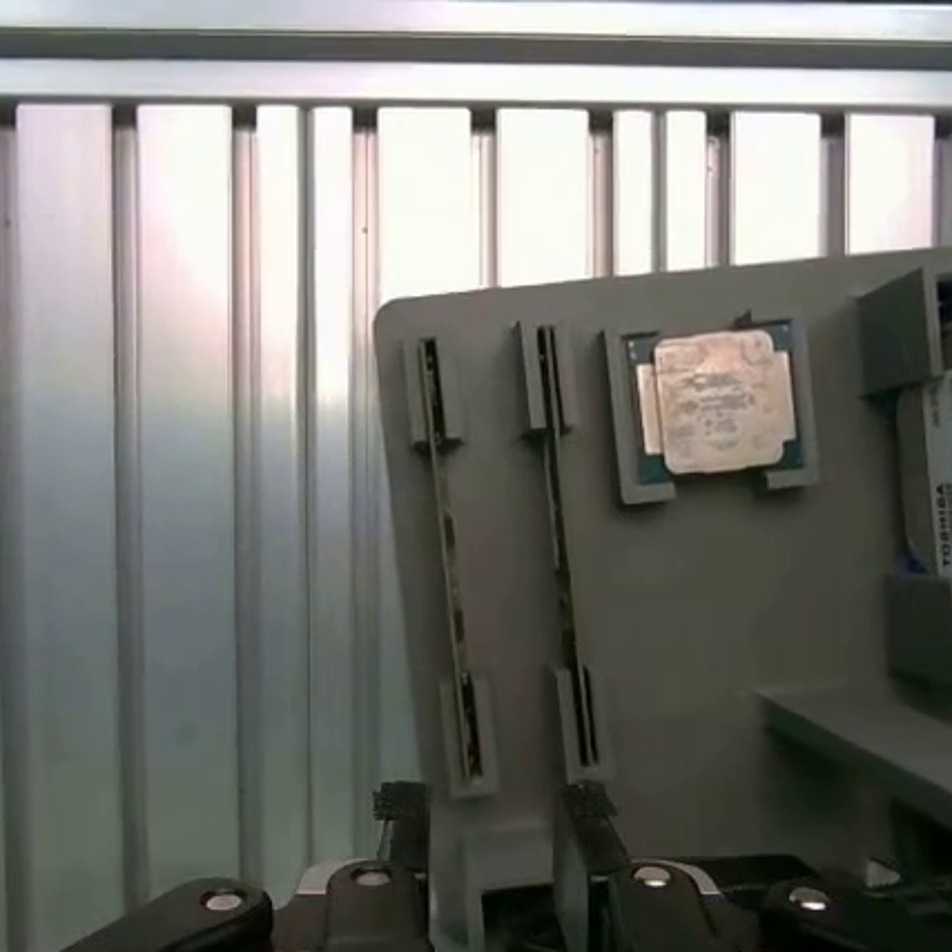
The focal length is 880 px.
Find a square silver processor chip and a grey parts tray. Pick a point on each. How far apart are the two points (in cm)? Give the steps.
Square silver processor chip: at (723, 384), depth: about 27.7 cm
Grey parts tray: at (605, 618), depth: about 29.1 cm
Gap across the image: about 8.3 cm
Depth gap = 29.1 - 27.7 = 1.4 cm
Straight-line distance = sqrt(gap across the image^2 + depth gap^2) = sqrt(8.3^2 + 1.4^2) = 8.4 cm
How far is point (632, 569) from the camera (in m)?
0.291
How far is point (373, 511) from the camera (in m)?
0.295
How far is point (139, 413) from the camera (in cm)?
29.3
